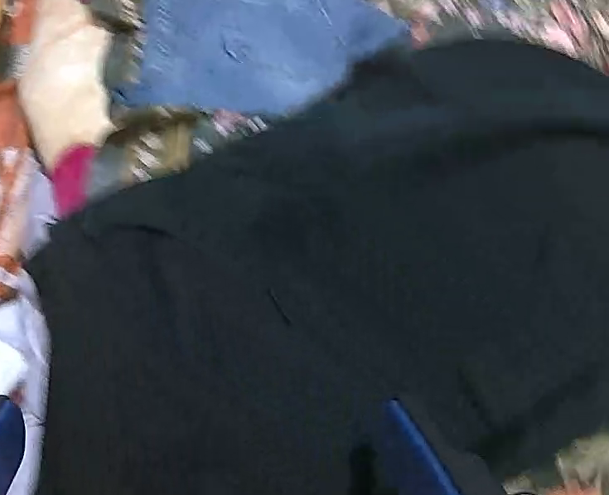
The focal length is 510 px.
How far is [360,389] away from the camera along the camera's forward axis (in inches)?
7.04

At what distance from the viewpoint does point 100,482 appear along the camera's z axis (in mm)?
158

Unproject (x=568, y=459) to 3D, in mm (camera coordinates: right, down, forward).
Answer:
(90, 66, 141)

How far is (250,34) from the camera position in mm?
434

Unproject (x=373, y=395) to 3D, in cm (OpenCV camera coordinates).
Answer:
(2.6, 5.2, 17.6)

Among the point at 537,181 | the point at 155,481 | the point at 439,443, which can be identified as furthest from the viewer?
the point at 537,181

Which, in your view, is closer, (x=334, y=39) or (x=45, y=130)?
(x=45, y=130)

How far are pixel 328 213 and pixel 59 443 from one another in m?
0.154

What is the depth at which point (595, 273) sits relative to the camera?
0.169 metres

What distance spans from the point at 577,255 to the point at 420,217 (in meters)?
0.074

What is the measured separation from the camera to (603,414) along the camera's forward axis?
5.62 inches

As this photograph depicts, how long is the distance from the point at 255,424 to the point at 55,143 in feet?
0.848

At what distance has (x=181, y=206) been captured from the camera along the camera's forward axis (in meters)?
0.248

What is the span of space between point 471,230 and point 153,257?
0.469 feet

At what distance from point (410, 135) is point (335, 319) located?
99mm

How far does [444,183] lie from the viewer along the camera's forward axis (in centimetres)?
23.3

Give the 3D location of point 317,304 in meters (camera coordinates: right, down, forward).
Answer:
(0.006, 0.023, 0.210)

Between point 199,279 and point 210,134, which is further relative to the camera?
point 210,134

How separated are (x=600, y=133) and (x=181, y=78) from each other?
29.5 cm

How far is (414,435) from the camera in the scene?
0.321 feet

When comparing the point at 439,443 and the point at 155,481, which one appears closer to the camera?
the point at 439,443

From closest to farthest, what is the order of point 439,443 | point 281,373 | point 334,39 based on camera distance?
point 439,443 → point 281,373 → point 334,39

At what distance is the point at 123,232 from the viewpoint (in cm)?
23.7
